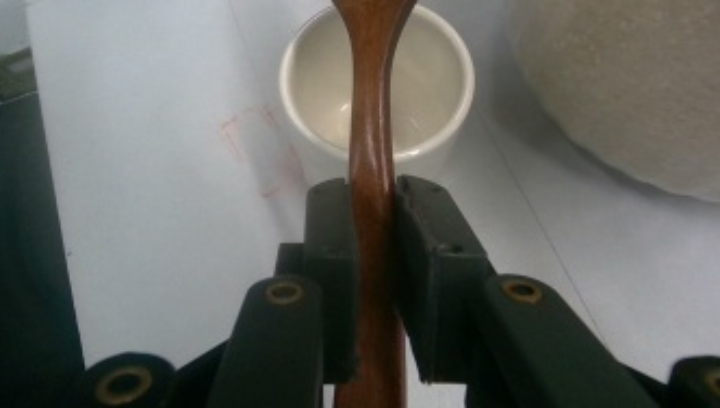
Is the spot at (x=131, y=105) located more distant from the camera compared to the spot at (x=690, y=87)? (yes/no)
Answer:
yes
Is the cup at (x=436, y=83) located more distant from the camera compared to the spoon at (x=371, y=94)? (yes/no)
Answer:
yes
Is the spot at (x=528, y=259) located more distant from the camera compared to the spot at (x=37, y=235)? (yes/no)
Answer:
no
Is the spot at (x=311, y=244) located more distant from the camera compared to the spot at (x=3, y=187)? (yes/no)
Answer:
no
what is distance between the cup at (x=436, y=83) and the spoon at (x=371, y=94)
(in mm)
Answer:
74
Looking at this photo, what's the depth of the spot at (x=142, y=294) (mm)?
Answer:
198
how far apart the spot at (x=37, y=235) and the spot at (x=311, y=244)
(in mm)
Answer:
282
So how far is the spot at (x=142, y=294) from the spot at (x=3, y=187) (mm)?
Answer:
168
